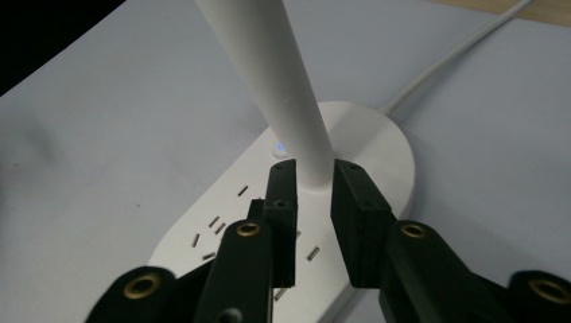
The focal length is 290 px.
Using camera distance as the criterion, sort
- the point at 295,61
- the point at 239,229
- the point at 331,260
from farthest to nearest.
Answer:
the point at 331,260 → the point at 295,61 → the point at 239,229

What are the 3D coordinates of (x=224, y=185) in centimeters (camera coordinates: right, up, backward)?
(-3.7, -1.5, -18.1)

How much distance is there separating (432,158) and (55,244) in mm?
301

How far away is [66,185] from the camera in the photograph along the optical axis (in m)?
0.280

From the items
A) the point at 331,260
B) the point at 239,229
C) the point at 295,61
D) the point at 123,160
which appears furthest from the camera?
the point at 123,160

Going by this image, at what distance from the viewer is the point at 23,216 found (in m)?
0.279

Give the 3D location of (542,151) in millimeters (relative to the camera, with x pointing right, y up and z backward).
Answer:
(142, 5, -161)

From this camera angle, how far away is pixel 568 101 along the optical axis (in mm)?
169

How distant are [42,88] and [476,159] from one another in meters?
0.515

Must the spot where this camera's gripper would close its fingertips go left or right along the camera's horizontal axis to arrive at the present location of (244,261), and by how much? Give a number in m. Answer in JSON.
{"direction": "left", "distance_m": 0.017}

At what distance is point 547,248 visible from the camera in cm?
13.9

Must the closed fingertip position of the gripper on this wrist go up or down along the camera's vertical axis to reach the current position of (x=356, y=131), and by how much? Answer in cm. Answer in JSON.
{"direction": "up", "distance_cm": 2.4}

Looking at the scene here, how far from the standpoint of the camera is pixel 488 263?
14.4 centimetres

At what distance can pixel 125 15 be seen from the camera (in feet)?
1.444

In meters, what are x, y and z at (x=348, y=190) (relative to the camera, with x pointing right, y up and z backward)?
(0.018, -0.009, -0.085)

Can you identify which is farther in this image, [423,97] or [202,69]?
[202,69]

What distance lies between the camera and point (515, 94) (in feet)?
0.596

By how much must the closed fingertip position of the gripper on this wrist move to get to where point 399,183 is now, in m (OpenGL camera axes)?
(0.049, -0.005, -0.036)

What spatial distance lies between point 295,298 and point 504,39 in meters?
0.222

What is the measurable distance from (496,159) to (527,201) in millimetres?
27

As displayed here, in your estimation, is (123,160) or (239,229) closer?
(239,229)

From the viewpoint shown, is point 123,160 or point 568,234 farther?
point 123,160

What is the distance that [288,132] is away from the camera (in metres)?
0.120

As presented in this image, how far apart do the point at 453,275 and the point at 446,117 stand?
161mm

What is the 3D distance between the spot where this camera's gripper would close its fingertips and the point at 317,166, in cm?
2.3

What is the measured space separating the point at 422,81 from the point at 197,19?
0.937ft

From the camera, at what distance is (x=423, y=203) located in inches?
6.60
